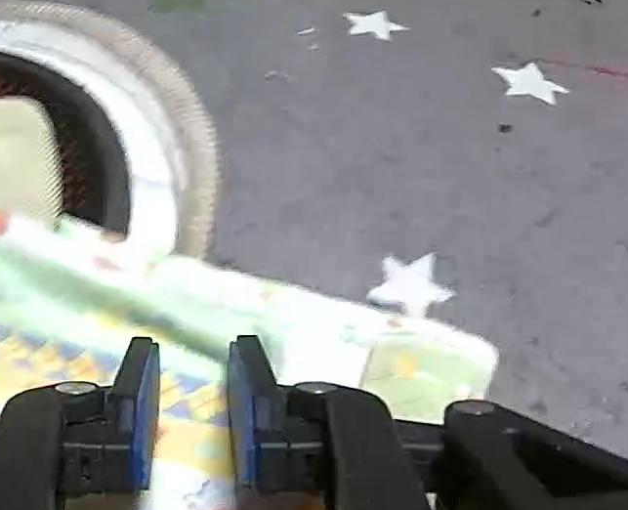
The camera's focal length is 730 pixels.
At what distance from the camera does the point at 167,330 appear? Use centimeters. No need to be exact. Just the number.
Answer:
16
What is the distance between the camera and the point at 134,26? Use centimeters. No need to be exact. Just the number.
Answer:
30
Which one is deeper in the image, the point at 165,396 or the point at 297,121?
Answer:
point at 297,121
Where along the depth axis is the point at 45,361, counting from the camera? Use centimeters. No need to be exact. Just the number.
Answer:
16
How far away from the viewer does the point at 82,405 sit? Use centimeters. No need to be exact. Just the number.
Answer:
10
